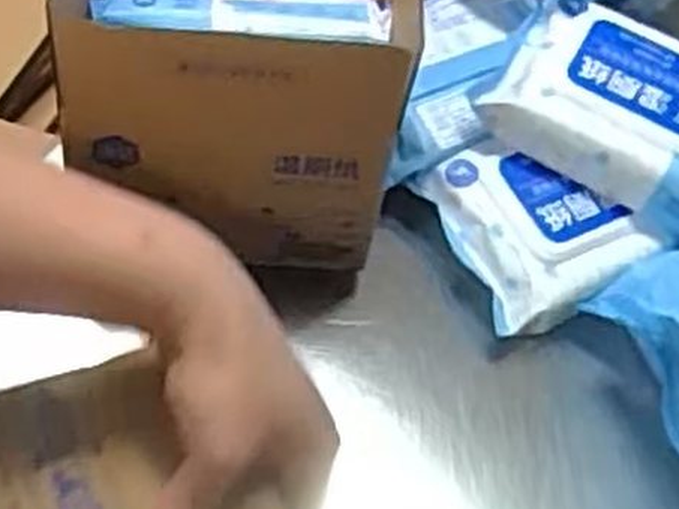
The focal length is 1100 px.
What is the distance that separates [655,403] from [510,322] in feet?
0.288

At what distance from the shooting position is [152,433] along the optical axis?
17.97 inches

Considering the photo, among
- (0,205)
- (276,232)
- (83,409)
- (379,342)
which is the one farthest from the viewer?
(379,342)

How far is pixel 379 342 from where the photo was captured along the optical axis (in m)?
0.629

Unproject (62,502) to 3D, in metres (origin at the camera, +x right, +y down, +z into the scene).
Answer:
(-0.112, 0.100, 0.448)

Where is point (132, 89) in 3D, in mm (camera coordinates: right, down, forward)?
(-90, -72, 471)

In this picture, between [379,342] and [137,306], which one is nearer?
[137,306]

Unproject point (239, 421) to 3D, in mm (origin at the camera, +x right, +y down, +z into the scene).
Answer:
(-37, 62, 413)

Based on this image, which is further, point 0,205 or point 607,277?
point 607,277

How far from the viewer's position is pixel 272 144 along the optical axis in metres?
0.502

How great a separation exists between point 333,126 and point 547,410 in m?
0.214

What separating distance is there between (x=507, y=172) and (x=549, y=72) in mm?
58

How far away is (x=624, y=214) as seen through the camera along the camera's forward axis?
0.592 metres

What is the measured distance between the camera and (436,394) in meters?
0.622

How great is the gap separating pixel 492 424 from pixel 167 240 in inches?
10.53

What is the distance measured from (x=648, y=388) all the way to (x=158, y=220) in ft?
0.978

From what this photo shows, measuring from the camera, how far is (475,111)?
598 millimetres

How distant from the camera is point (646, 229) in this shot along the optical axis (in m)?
0.593

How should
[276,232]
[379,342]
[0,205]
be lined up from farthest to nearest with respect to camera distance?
[379,342]
[276,232]
[0,205]

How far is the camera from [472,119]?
23.93 inches

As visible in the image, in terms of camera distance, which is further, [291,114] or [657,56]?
[657,56]

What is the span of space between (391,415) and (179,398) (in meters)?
0.233

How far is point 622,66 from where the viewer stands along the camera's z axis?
59.1cm
